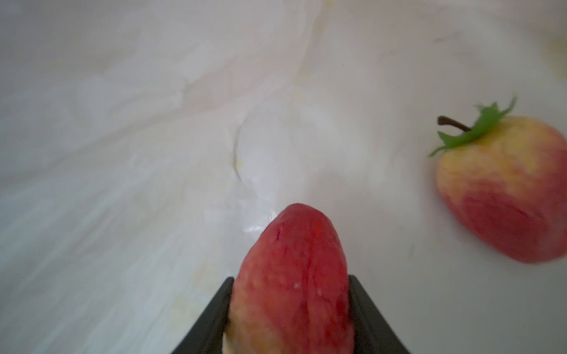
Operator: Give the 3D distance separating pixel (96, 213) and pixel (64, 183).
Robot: 5.0 centimetres
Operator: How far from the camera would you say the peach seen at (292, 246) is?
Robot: 8.0 centimetres
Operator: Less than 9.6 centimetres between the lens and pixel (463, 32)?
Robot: No
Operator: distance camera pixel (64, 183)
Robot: 19.9 centimetres
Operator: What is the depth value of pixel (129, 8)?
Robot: 23.8 centimetres
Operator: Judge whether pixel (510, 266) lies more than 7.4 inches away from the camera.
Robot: No
